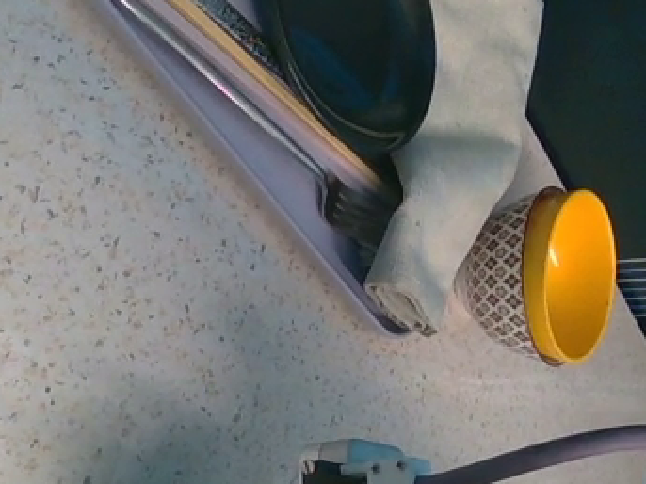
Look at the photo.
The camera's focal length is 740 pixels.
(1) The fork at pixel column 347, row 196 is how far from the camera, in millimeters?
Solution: Roughly 406mm
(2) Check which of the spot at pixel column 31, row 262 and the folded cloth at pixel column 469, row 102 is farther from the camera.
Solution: The folded cloth at pixel column 469, row 102
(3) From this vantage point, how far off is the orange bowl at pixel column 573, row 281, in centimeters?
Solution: Roughly 52.8cm
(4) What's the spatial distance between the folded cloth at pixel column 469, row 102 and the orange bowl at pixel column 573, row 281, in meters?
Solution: Roughly 0.150m
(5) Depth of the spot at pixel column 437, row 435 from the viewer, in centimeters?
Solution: Roughly 48.9cm
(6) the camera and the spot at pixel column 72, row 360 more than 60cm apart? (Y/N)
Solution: N
